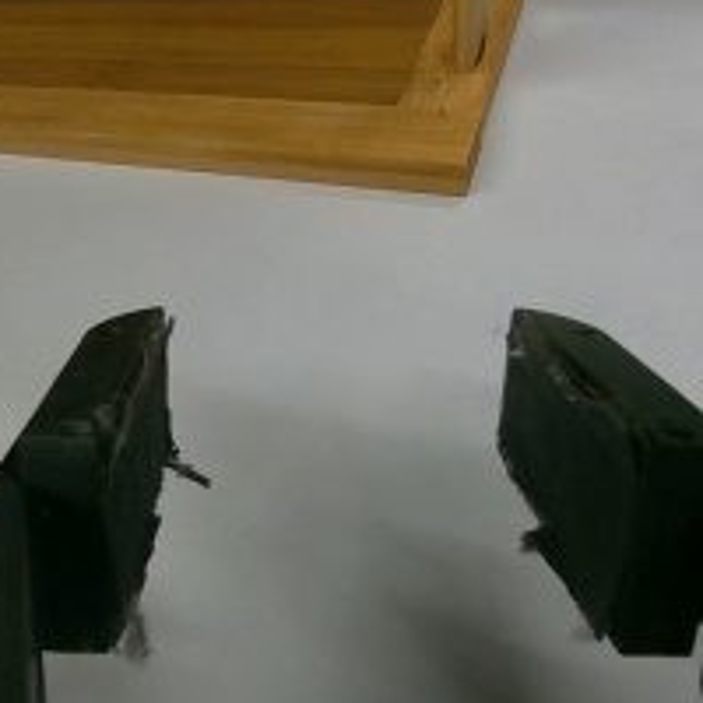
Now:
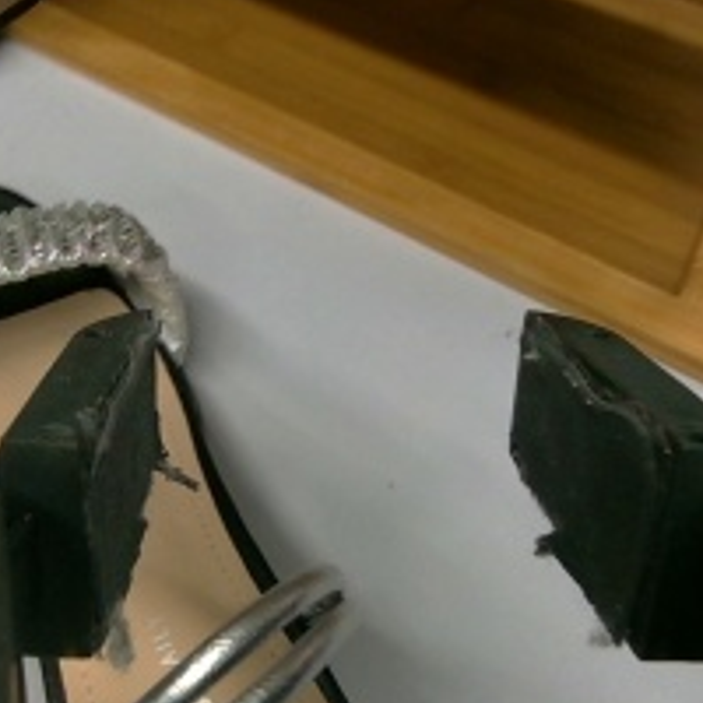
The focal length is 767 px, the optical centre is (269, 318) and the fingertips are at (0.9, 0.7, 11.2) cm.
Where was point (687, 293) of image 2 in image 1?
[407, 97]
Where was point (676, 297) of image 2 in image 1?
[394, 105]
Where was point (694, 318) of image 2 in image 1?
[418, 120]
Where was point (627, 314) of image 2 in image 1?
[331, 141]
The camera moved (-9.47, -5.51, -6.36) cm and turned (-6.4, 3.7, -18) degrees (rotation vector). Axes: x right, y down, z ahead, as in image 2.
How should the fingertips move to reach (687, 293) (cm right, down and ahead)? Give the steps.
Same point in image 1: (407, 97)
Lens distortion: small
Corrected for the turn = (407, 97) rotated by (6.4, -3.7, 18) degrees = (437, 54)
Shift in x = 437 - 687 = -250 px
Pixels from centre = 437 - 269 = 168 px
Depth = (focal length · move right - pixels from centre · move ahead) / shift = (767 · (-9.47) - 168 · (-6.36)) / (-250) = (-7263.49 - (-1068.48)) / (-250) = -6195.01 / (-250) = 24.8 cm
Right of the camera = (x - centre x) · depth / focal length = (687 - 269) · 24.8 / 767 = 13.5 cm
Down from the camera = (y - centre y) · depth / focal length = (293 - 318) · 24.8 / 767 = -0.8 cm
From the fingertips = (right, down, depth) - fingertips = (13.5, -0.8, 24.8) - (0.9, 0.7, 11.2) = (12.6, -1.5, 13.6) cm
If I closed now, would that point be between the fingertips? no
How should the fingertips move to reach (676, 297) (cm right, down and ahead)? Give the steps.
Same point in image 1: (394, 105)
Lens distortion: small
Corrected for the turn = (394, 105) rotated by (6.4, -3.7, 18) degrees = (422, 57)
Shift in x = 422 - 676 = -254 px
Pixels from centre = 422 - 269 = 153 px
Depth = (focal length · move right - pixels from centre · move ahead) / shift = (767 · (-9.47) - 153 · (-6.36)) / (-254) = (-7263.49 - (-973.08)) / (-254) = -6290.41 / (-254) = 24.8 cm
Right of the camera = (x - centre x) · depth / focal length = (676 - 269) · 24.8 / 767 = 13.2 cm
Down from the camera = (y - centre y) · depth / focal length = (297 - 318) · 24.8 / 767 = -0.7 cm
From the fingertips = (right, down, depth) - fingertips = (13.2, -0.7, 24.8) - (0.9, 0.7, 11.2) = (12.3, -1.4, 13.6) cm
If I closed now, would that point be between the fingertips? no
